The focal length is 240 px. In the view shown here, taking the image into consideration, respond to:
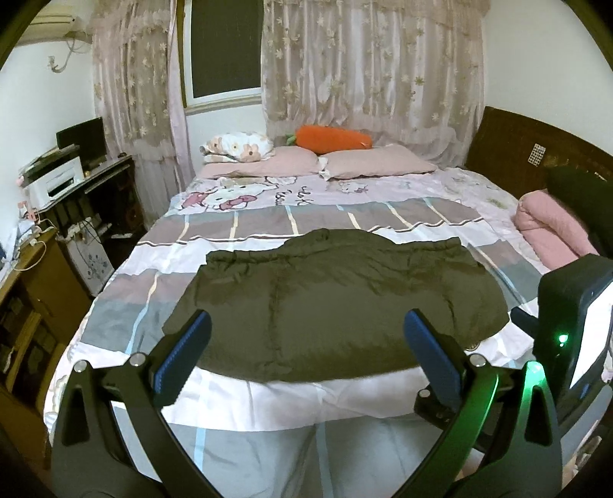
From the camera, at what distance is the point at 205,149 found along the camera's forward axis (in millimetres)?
1100

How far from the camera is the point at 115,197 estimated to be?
121.2cm

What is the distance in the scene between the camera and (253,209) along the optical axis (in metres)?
0.825

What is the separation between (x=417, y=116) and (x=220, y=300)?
5.166 feet

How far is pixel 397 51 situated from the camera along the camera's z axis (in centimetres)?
99.7

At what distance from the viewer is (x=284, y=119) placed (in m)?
1.278

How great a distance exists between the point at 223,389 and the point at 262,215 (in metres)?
0.581

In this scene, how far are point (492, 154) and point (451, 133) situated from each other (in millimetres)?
338

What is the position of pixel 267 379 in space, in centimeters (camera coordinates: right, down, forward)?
(-5.4, 18.9, 28.9)

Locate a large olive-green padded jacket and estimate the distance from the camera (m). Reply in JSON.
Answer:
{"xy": [337, 299], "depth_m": 0.316}

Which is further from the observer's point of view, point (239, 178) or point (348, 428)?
point (239, 178)

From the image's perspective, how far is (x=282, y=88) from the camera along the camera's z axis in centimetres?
116.6

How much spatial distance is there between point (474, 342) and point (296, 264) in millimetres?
361

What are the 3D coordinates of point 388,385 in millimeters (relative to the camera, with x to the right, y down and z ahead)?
(134, 227, 314)

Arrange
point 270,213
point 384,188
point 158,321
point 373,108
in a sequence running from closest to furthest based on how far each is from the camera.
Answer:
point 158,321
point 270,213
point 384,188
point 373,108

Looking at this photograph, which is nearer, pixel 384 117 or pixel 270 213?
pixel 270 213

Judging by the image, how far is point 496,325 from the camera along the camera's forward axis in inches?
12.70

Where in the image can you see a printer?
(57, 179)

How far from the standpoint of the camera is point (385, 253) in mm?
402

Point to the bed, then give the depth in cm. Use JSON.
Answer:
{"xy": [306, 398], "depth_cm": 30.2}
